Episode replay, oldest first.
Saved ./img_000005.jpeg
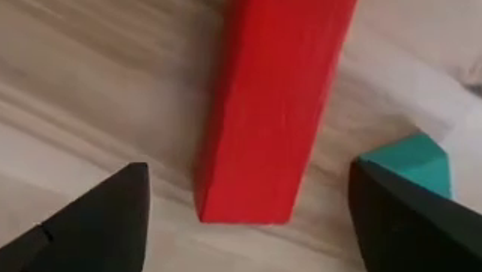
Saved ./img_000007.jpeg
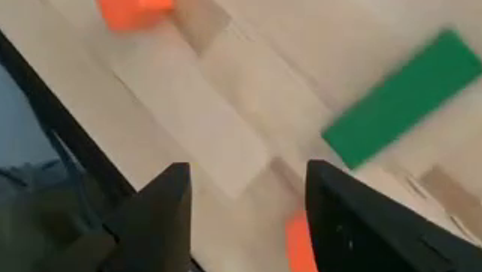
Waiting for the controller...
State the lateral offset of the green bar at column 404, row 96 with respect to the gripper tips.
8.2 centimeters right

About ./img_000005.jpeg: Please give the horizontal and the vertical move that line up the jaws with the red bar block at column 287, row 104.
1.1 centimeters right; 0.8 centimeters up

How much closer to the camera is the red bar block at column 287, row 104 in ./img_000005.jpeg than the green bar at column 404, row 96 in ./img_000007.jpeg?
9.6 centimeters

